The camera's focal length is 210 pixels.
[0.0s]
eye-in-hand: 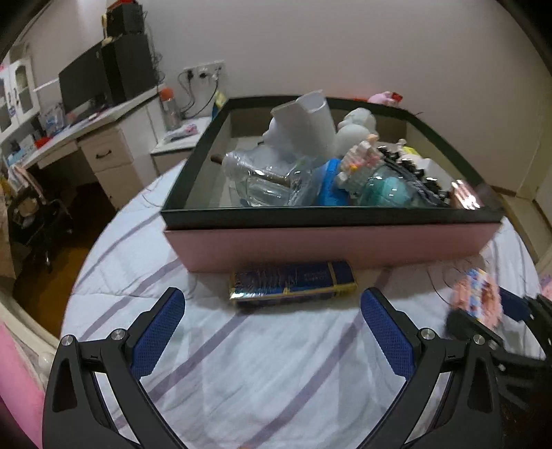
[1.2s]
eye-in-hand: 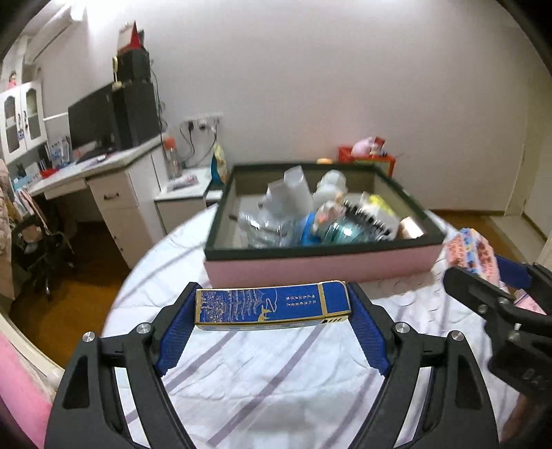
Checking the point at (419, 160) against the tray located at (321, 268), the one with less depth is the tray located at (321, 268).
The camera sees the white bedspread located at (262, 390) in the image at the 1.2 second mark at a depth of 13.2 centimetres.
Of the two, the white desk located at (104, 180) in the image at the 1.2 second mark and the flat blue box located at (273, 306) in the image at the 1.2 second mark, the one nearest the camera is the flat blue box.
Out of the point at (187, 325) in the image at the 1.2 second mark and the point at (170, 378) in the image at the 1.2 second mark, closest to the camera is the point at (187, 325) in the image at the 1.2 second mark.
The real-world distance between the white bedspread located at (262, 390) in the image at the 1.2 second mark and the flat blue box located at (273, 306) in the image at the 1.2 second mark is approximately 9.8 centimetres.
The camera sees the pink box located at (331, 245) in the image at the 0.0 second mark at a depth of 11.7 centimetres.
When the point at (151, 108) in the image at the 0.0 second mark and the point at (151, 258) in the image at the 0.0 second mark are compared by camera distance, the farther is the point at (151, 108) in the image at the 0.0 second mark.
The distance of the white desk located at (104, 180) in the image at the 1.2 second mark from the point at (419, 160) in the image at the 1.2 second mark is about 205.6 centimetres.
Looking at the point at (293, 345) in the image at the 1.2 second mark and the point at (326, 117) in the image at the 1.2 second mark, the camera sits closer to the point at (293, 345) in the image at the 1.2 second mark.
